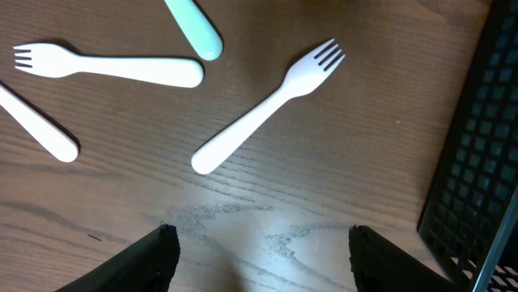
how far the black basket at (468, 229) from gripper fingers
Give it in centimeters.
Distance is 17.2 centimetres.
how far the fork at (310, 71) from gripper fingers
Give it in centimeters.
Distance is 15.2 centimetres.
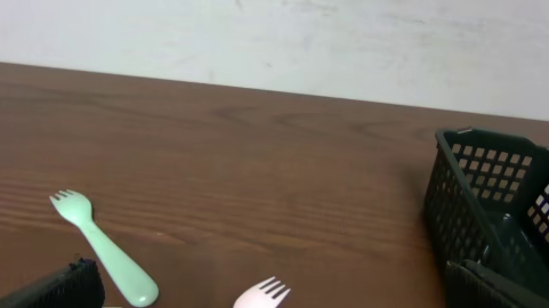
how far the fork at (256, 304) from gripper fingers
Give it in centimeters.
Distance is 18.9 centimetres.
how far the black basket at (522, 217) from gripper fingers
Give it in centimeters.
Distance is 39.7 centimetres.
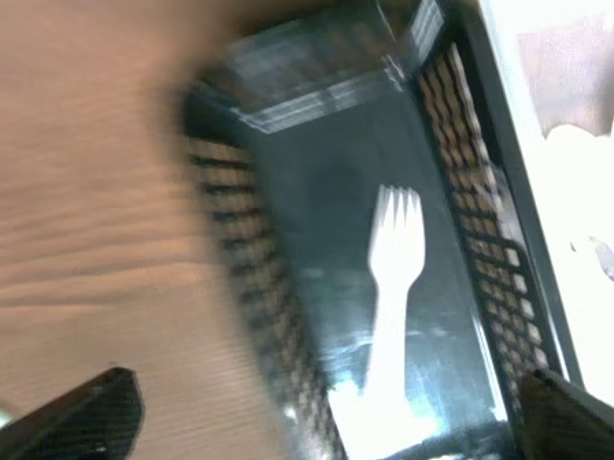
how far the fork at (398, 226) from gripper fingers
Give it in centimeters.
Distance is 17.6 centimetres.
